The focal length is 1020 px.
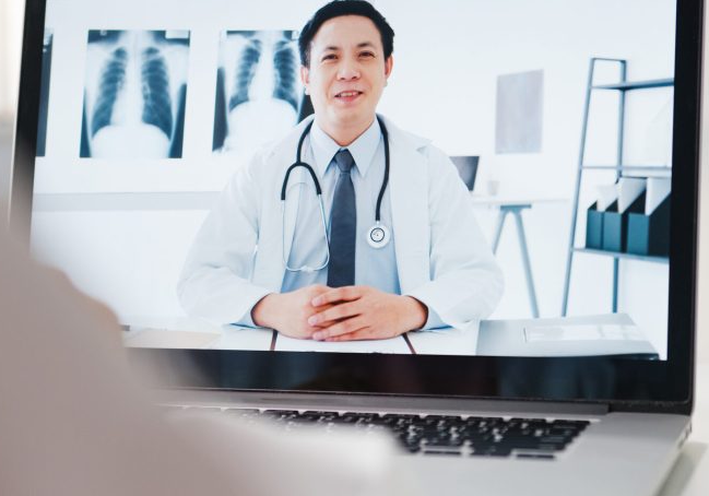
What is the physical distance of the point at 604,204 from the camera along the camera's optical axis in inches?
23.9

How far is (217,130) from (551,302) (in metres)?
0.24

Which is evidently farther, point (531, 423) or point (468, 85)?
point (468, 85)

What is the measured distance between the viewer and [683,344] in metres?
0.59

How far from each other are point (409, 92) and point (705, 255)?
205 centimetres

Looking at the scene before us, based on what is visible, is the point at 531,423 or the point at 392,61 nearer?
the point at 531,423

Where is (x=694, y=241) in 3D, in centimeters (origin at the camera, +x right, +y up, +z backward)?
(19, 0, -60)

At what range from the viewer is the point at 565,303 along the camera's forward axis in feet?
1.99

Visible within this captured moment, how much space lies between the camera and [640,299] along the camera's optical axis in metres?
0.60

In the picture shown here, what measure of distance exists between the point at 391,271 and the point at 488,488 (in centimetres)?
27

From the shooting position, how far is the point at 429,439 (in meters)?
0.48

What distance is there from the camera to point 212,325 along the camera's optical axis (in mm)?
644

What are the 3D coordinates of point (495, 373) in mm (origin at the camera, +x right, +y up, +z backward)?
(82, -73, -603)

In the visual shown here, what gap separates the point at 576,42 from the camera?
0.63 metres

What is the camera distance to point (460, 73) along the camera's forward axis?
2.12ft

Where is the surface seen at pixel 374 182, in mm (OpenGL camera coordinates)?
(12, 41, -644)

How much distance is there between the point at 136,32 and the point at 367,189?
0.20 m

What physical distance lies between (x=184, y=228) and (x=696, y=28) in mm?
334

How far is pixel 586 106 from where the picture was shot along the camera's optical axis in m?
0.62

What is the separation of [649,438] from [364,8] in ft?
1.08

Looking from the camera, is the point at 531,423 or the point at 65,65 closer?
the point at 531,423
